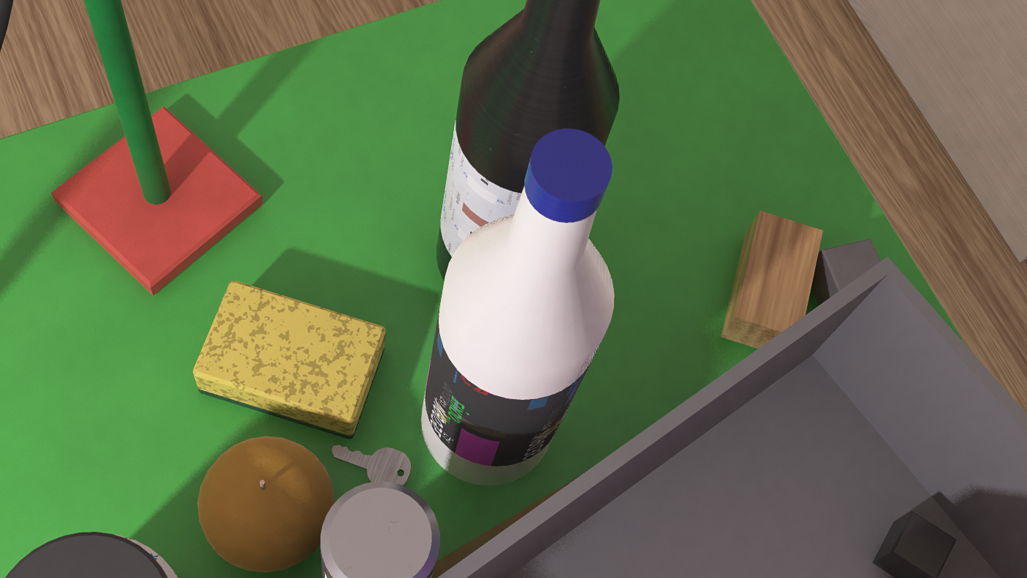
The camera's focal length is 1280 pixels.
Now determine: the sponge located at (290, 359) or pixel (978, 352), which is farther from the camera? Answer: Pixel (978, 352) is more distant.
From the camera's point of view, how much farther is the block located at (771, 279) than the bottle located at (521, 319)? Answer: The gap is 22.5 centimetres.
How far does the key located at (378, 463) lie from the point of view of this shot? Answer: About 71.5 centimetres from the camera.
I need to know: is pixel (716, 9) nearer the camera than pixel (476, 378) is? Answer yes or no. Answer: No
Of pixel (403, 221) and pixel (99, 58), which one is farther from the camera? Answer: Pixel (99, 58) lies farther out.
